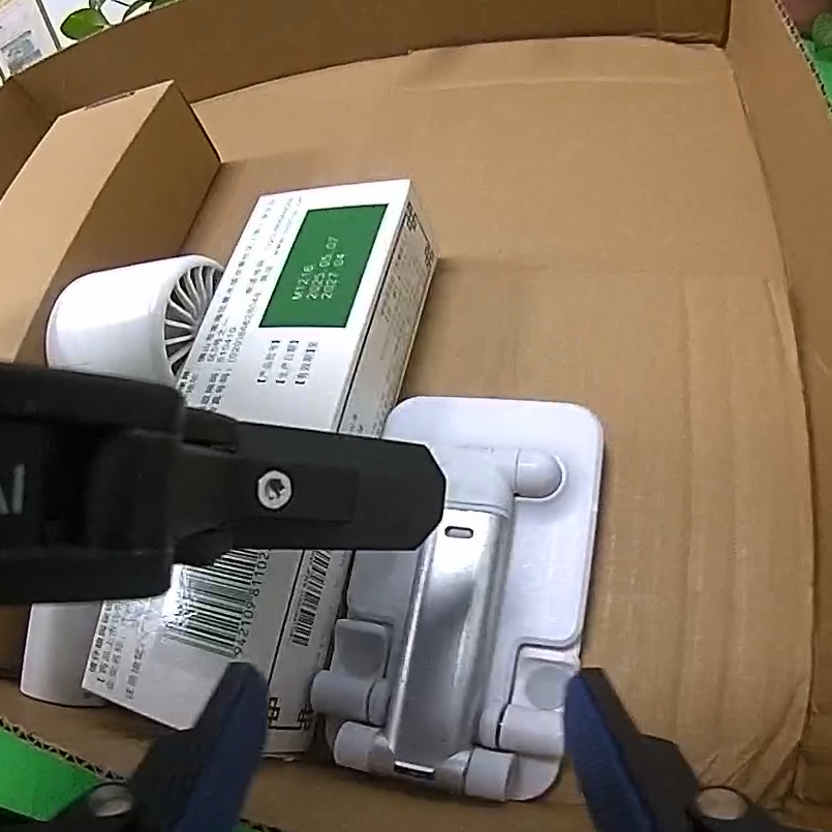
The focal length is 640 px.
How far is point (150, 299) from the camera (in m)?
0.18
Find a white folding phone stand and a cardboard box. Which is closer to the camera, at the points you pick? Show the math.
White folding phone stand: pixel (457, 645), depth ≈ 14.7 cm
Cardboard box: pixel (623, 151), depth ≈ 21.5 cm
Compare the depths: 14.7 < 21.5
Closer to the camera: white folding phone stand
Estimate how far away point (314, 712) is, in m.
0.16
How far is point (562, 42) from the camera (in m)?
0.25
